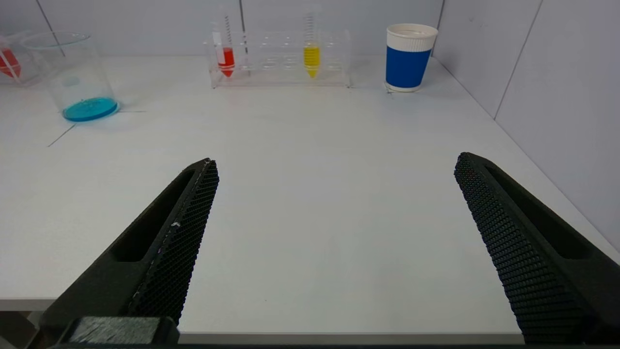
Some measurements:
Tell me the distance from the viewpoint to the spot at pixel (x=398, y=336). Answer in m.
0.208
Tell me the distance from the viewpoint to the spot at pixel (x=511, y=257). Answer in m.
0.087
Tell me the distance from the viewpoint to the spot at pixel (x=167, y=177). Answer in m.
0.343
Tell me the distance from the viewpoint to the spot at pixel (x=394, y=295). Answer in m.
0.231
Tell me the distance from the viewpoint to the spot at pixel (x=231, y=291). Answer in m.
0.234
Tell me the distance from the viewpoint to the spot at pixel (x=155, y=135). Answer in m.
0.414
